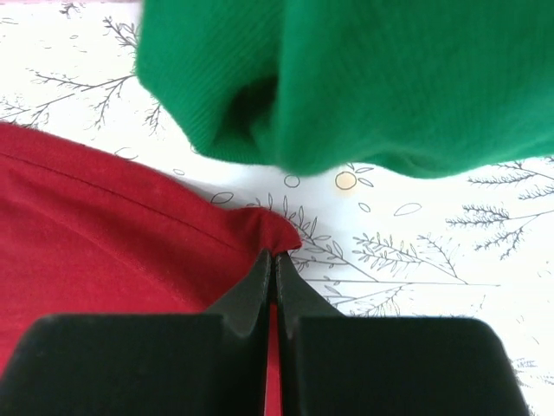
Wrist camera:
Judging by eye, the surface at (79, 139) is 14.6 centimetres from the camera.
Of the two, the surface at (263, 295) and the surface at (57, 205), the one nearest the camera is the surface at (263, 295).
The scene depth at the surface at (42, 268) is 16.9 centimetres.
Checking the surface at (25, 76) against the surface at (537, 399), the farther from the camera turns out to be the surface at (537, 399).
Seen from the camera, the surface at (224, 284) lies at a depth of 15.8 centimetres.
The 3D distance between the surface at (224, 284) and the surface at (263, 295) comes to 6.7 centimetres.
